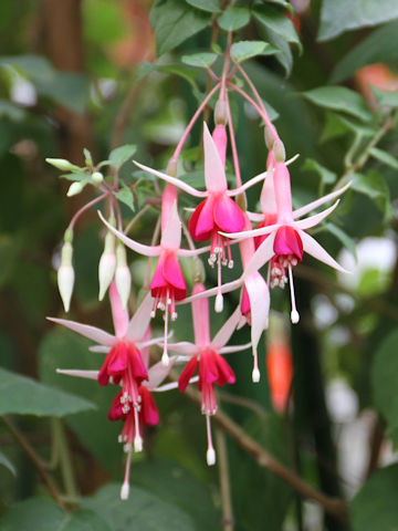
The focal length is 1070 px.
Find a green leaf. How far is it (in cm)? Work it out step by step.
Location: (339, 101)
Endpoints: (304, 92), (372, 114)
Span in the image = √((372 - 304)² + (114 - 92)²) = 71 px
Actual span ≈ 3.2 cm
Distance from the camera = focal length × actual span / span in the image = 1070 × 3.2 / 71 = 48.2 cm
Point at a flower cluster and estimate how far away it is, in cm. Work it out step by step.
Location: (171, 283)
Endpoints: (122, 496), (271, 124)
Span in the image = √((271 - 122)² + (496 - 124)²) = 401 px
Actual span ≈ 14.0 cm
Distance from the camera = focal length × actual span / span in the image = 1070 × 14.0 / 401 = 37.4 cm
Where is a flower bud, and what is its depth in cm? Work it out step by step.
Location: (106, 264)
Endpoints: (101, 300), (113, 219)
Span in the image = √((113 - 101)² + (300 - 219)²) = 82 px
Actual span ≈ 2.9 cm
Distance from the camera = focal length × actual span / span in the image = 1070 × 2.9 / 82 = 37.8 cm
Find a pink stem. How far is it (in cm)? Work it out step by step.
Location: (233, 145)
Endpoints: (227, 95), (239, 187)
Span in the image = √((239 - 227)² + (187 - 95)²) = 93 px
Actual span ≈ 3.2 cm
Distance from the camera = focal length × actual span / span in the image = 1070 × 3.2 / 93 = 36.8 cm
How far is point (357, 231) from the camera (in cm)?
58.5
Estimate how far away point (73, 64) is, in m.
0.689
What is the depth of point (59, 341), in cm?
52.7
